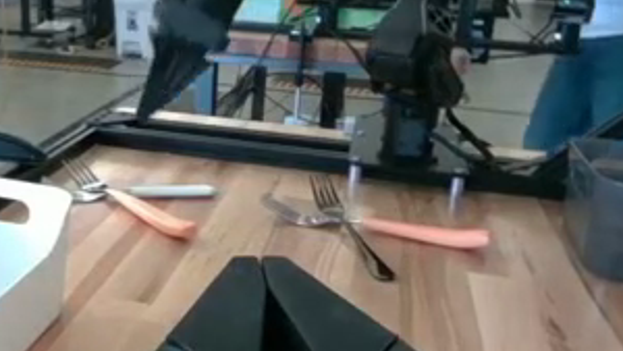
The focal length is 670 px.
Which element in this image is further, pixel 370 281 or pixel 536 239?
pixel 536 239

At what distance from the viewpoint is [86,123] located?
2.659 ft

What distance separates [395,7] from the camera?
71.3cm

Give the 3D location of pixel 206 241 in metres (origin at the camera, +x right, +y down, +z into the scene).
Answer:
(-0.091, 0.057, 0.570)

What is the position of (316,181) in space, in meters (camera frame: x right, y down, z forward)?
(0.003, 0.007, 0.737)

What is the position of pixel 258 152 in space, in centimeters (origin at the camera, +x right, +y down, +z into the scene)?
(-6.4, -2.6, 78.1)

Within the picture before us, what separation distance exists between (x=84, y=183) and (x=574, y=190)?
46.8 centimetres

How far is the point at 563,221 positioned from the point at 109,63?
181.36 inches

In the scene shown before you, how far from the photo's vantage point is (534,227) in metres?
0.68

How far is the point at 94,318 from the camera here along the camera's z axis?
0.44 m

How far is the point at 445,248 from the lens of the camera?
607 millimetres

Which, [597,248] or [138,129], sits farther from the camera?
[138,129]

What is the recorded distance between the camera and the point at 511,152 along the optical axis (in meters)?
0.83

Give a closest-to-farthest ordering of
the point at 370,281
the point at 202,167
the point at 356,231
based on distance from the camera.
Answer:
the point at 370,281 → the point at 356,231 → the point at 202,167

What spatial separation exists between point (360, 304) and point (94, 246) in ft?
0.72

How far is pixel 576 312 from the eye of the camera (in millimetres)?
523

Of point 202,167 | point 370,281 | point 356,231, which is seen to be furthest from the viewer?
point 202,167

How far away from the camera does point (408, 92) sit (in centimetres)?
73.3

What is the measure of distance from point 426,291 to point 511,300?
6.3 cm

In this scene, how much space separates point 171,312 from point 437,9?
1.379ft

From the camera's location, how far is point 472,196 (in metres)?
0.74

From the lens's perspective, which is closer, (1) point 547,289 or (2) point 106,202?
(1) point 547,289

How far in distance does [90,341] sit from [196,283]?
10.5 centimetres
